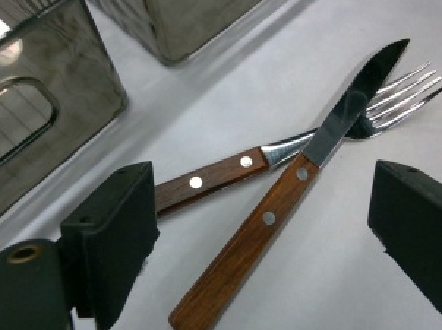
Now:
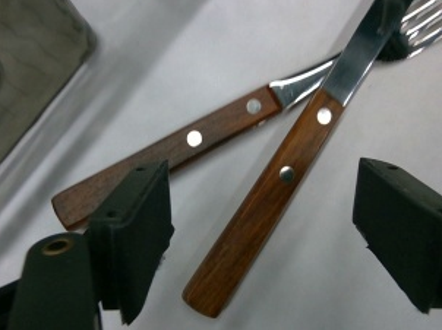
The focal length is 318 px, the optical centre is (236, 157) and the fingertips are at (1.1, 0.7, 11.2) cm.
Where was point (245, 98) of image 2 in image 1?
[240, 155]
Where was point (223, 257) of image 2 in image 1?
[208, 284]
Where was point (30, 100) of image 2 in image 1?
[67, 140]
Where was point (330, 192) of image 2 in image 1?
[306, 239]
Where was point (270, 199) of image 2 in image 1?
[253, 237]
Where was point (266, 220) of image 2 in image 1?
[249, 254]
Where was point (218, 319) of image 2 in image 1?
out of view
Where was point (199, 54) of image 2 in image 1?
[207, 120]
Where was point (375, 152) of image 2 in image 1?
[346, 209]
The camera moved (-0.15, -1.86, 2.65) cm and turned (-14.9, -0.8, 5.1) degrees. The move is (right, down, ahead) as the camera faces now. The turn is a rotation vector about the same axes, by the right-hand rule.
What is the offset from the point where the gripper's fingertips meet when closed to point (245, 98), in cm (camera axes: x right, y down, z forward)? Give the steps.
In image 1: (240, 155)
Lens distortion: small
Without the rotation = (240, 155) rotated by (14.9, 0.8, -5.1) degrees = (241, 70)
Shift in y = 70 - 98 = -28 px
Pixels from centre = 70 - 157 = -87 px
Depth = (focal length * move down - pixels from centre * move ahead) / shift = (318 * (-1.86) - (-87) * 2.65) / (-28) = (-591.48 - (-230.55)) / (-28) = -360.93 / (-28) = 12.9 cm
Right of the camera = (x - centre x) * depth / focal length = (245 - 236) * 12.9 / 318 = 0.4 cm
Down from the camera = (y - centre y) * depth / focal length = (98 - 157) * 12.9 / 318 = -2.4 cm
Offset = (right, down, depth) - fingertips = (0.4, -2.4, 12.9) - (1.1, 0.7, 11.2) = (-0.7, -3.1, 1.7) cm
Would closing now pinch that exact spot? no
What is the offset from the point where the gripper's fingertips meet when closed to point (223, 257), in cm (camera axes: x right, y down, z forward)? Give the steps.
In image 1: (208, 284)
Lens distortion: small
Without the rotation = (208, 284) rotated by (14.9, 0.8, -5.1) degrees = (221, 197)
Shift in y = 197 - 257 = -60 px
Pixels from centre = 197 - 157 = 40 px
Depth = (focal length * move down - pixels from centre * move ahead) / shift = (318 * (-1.86) - 40 * 2.65) / (-60) = (-591.48 - 106) / (-60) = -697.48 / (-60) = 11.6 cm
Right of the camera = (x - centre x) * depth / focal length = (223 - 236) * 11.6 / 318 = -0.5 cm
Down from the camera = (y - centre y) * depth / focal length = (257 - 157) * 11.6 / 318 = 3.6 cm
Offset = (right, down, depth) - fingertips = (-0.5, 3.6, 11.6) - (1.1, 0.7, 11.2) = (-1.6, 2.9, 0.4) cm
Would closing now pinch that exact spot? no
